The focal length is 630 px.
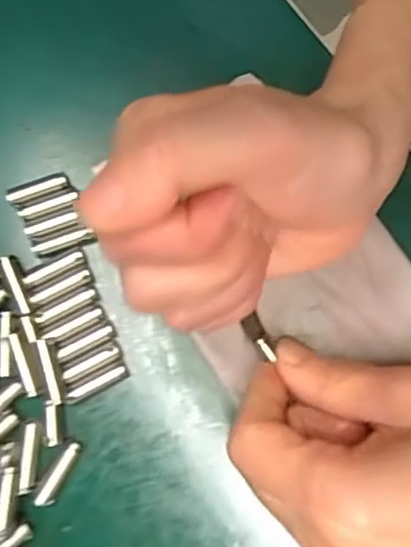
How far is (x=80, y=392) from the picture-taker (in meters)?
0.247

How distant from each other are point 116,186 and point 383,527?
11.7 centimetres

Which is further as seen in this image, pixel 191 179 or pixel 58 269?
pixel 58 269

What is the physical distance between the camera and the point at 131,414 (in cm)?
25.2

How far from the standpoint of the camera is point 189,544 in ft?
0.818

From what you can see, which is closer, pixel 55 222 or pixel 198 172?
pixel 198 172

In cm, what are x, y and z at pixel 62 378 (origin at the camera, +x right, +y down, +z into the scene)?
(-5.5, 4.0, 24.8)

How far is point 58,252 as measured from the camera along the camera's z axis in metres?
0.254

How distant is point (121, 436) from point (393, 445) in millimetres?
105

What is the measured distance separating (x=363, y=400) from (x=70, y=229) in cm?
12.7

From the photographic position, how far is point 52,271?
9.95 inches

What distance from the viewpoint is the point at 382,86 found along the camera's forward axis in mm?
193

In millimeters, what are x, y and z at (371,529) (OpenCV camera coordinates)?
(44, 68, 182)

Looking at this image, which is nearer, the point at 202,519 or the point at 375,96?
the point at 375,96

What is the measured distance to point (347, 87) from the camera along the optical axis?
0.636ft

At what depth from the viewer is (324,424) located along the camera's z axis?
0.742ft

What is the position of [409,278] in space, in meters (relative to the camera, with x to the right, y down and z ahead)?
(0.077, 0.001, 0.245)

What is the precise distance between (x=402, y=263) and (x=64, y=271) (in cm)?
13.1

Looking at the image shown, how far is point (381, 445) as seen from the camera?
0.196 m

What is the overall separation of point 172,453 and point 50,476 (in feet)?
0.151

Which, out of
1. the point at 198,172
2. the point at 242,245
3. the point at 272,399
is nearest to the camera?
the point at 198,172

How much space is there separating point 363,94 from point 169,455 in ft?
0.497

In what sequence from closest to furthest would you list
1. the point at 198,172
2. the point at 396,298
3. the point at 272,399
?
1. the point at 198,172
2. the point at 272,399
3. the point at 396,298
